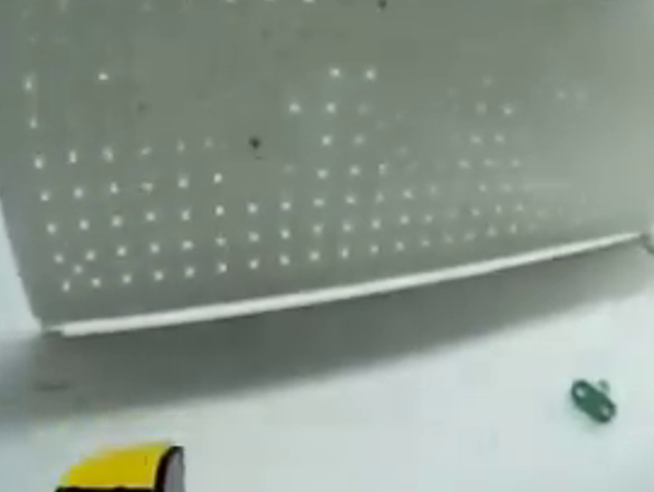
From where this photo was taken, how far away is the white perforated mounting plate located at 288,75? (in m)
About 0.328m.
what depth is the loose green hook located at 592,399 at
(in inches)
About 13.9in.
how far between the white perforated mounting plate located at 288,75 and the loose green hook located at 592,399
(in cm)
About 33.0cm.
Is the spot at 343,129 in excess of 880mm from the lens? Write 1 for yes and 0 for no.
0
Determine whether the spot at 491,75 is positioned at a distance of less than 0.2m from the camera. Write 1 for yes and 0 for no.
0
